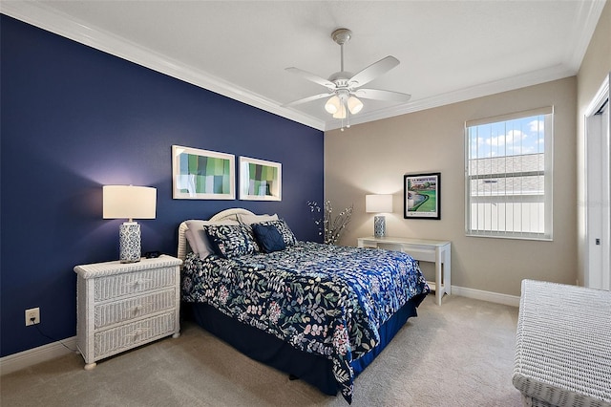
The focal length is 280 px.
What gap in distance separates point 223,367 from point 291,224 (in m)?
2.66

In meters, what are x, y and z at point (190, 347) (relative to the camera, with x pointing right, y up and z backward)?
(-1.01, -1.27, -2.47)

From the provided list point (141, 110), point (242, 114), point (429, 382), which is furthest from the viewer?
point (242, 114)

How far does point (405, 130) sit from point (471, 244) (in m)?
1.89

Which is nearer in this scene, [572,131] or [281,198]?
[572,131]

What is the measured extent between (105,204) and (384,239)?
3.38 metres

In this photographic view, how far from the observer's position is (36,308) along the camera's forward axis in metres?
2.24

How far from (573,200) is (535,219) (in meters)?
0.40

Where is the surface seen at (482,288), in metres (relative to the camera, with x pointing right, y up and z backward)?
(2.31, -1.10, -3.66)

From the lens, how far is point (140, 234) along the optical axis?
271cm

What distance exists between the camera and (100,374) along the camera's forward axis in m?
2.07

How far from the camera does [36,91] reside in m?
2.24

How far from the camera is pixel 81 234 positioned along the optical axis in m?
2.45

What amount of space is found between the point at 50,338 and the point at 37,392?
546mm

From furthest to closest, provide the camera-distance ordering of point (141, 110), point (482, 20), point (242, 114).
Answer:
point (242, 114), point (141, 110), point (482, 20)

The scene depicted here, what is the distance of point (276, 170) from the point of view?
434 centimetres

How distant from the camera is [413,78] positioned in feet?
11.2

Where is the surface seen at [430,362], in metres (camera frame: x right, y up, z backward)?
(0.99, -1.26, -2.22)

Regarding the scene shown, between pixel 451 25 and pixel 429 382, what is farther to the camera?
pixel 451 25

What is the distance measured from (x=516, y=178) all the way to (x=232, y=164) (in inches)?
141

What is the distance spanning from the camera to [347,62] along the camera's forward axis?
302 centimetres

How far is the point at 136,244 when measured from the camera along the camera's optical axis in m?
2.51

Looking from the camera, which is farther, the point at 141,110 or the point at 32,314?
the point at 141,110
